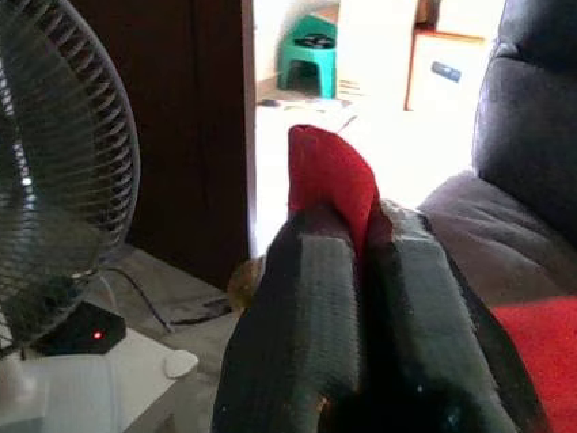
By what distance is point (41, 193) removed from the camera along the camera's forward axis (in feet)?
1.382

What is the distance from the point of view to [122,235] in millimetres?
456

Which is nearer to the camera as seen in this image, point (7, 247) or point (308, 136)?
point (308, 136)

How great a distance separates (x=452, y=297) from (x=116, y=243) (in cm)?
42.2

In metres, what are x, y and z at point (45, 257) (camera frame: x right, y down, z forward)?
(-0.189, 0.031, 0.438)

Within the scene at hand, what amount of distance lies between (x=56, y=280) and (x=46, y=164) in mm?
94

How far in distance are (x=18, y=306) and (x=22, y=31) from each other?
0.210 metres

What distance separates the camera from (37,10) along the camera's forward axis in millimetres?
380

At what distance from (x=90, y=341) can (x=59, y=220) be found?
39.6 centimetres

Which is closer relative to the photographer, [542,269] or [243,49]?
[542,269]

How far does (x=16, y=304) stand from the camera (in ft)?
1.453

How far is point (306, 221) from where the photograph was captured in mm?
79

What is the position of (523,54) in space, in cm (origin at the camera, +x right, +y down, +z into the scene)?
(34.8, -23.9, 78.7)

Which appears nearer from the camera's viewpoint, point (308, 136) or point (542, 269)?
point (308, 136)

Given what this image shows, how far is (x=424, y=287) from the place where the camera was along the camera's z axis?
65 millimetres

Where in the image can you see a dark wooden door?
(114, 38)

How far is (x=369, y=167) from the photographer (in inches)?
3.52

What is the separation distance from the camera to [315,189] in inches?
3.42
